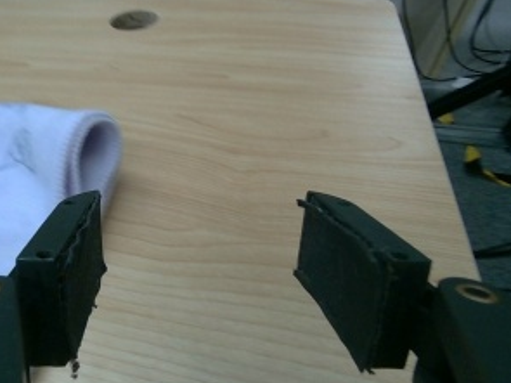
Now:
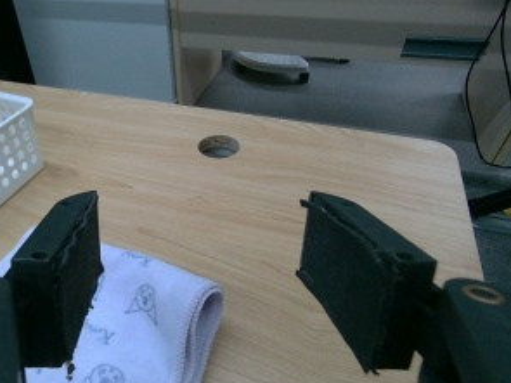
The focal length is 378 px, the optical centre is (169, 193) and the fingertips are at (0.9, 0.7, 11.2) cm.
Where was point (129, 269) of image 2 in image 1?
[2, 119]
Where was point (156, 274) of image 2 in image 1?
[33, 115]
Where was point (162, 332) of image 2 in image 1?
[39, 177]
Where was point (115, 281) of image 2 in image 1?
out of view
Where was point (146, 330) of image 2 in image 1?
[22, 181]
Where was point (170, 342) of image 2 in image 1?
[47, 185]
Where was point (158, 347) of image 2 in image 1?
[35, 197]
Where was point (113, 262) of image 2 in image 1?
out of view
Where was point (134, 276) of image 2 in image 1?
[8, 125]
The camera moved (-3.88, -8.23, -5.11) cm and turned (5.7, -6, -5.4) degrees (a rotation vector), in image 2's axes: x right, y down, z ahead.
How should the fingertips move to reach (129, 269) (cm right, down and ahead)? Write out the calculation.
Same point in image 1: (2, 119)
Lens distortion: small
Corrected for the turn = (2, 119) rotated by (-5.7, 6, 5.4) degrees = (55, 147)
Disparity in y = 147 - 269 = -122 px
Pixels from centre = 147 - 193 = -46 px
Depth = (focal length * move down - pixels from centre * move ahead) / disparity = (378 * (-8.23) - (-46) * (-5.11)) / (-122) = (-3110.94 - 235.06) / (-122) = -3346 / (-122) = 27.4 cm
Right of the camera = (x - centre x) * depth / focal length = (129 - 169) * 27.4 / 378 = -2.9 cm
Down from the camera = (y - centre y) * depth / focal length = (269 - 193) * 27.4 / 378 = 5.5 cm
From the fingertips = (right, down, depth) - fingertips = (-2.9, 5.5, 27.4) - (0.9, 0.7, 11.2) = (-3.8, 4.8, 16.2) cm
Between the fingers? no
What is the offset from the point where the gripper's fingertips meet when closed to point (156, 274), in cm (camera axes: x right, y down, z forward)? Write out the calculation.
Same point in image 1: (33, 115)
Lens distortion: small
Corrected for the turn = (33, 115) rotated by (-5.7, 6, 5.4) degrees = (84, 145)
Disparity in y = 145 - 274 = -129 px
Pixels from centre = 145 - 193 = -48 px
Depth = (focal length * move down - pixels from centre * move ahead) / disparity = (378 * (-8.23) - (-48) * (-5.11)) / (-129) = (-3110.94 - 245.28) / (-129) = -3356.22 / (-129) = 26.0 cm
Right of the camera = (x - centre x) * depth / focal length = (156 - 169) * 26.0 / 378 = -0.9 cm
Down from the camera = (y - centre y) * depth / focal length = (274 - 193) * 26.0 / 378 = 5.6 cm
From the fingertips = (right, down, depth) - fingertips = (-0.9, 5.6, 26.0) - (0.9, 0.7, 11.2) = (-1.8, 4.9, 14.8) cm
Between the fingers? no
